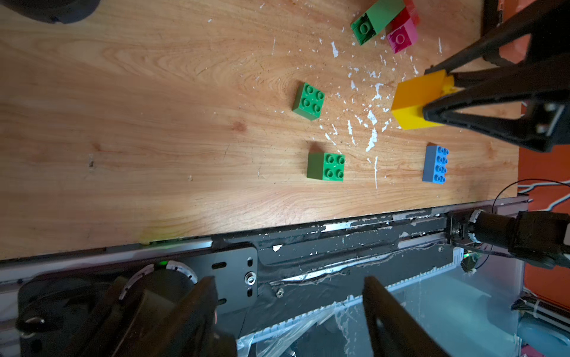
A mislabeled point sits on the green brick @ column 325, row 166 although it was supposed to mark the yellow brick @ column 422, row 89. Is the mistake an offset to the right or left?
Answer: Left.
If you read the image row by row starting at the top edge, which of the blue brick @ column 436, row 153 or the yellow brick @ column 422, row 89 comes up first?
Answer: The yellow brick.
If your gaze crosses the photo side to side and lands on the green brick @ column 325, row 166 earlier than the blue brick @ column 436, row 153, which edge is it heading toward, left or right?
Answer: Right.
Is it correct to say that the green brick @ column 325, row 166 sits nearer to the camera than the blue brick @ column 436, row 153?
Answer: Yes.
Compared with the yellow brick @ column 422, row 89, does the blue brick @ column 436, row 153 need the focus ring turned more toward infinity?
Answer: Yes.
